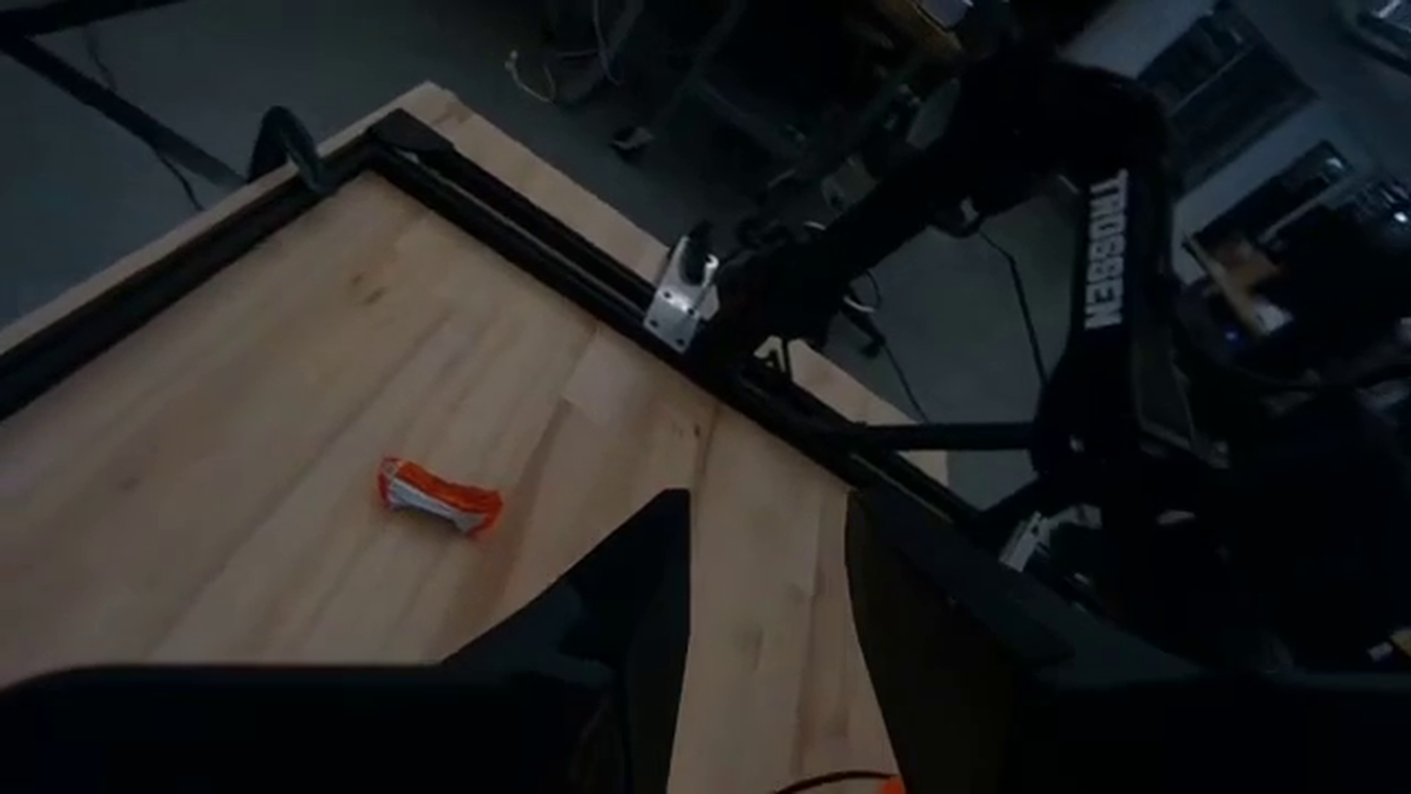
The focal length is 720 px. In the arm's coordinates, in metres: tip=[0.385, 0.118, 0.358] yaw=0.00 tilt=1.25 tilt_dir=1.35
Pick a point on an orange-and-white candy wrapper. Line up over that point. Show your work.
Orange-and-white candy wrapper: pixel (413, 488)
Going straight down, the gripper lands: below the image
Error right in the image ≈ -0.029 m
Error up in the image ≈ 0.244 m
Image right, in the arm's axes = (cos(yaw), sin(yaw)) = (cos(0.00), sin(0.00)) = (1.000, 0.000)
Image up, in the arm's axes = (-sin(yaw), cos(yaw)) = (0.000, 1.000)
Move = error right × image right + error up × image up = -0.029 × (1.000, 0.000) + 0.244 × (0.000, 1.000) = (-0.029, 0.244) m
Target = tip + move = (0.385, 0.118) + (-0.029, 0.244) = (0.356, 0.362) m
Distance to move = √((-0.029)² + 0.244²) = 0.246 m
Lined up to begin with (within 0.02 m)? 0.246 ≥ 0.02, so no
